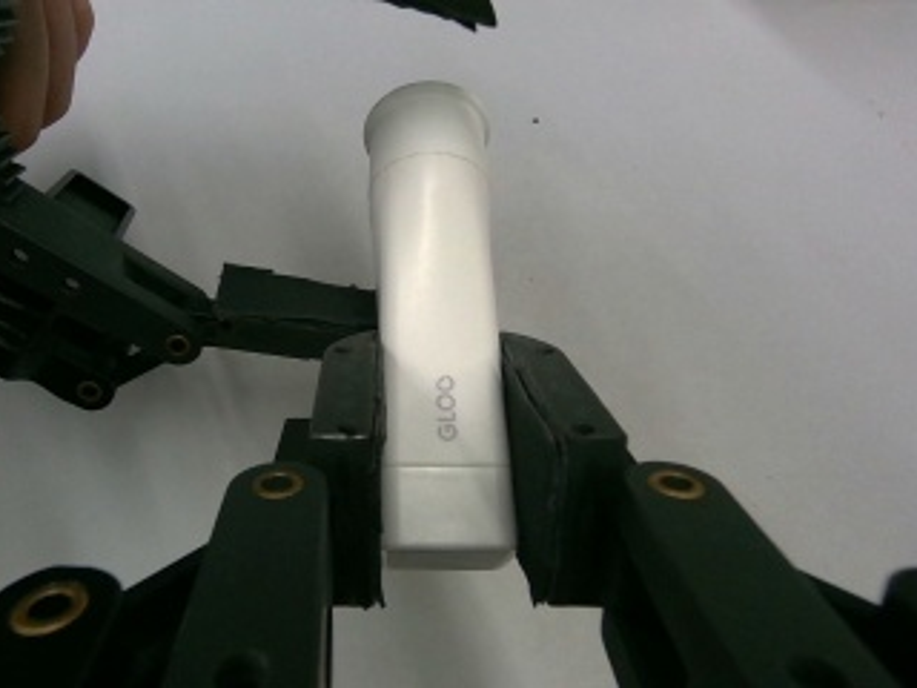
Ignore everything else; how wide is the white tube @ (448,511) (millimetres)? Format: JSON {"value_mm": 15}
In this picture, how far from the camera is the white tube @ (448,511) (millimetres)? Format: JSON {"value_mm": 79}
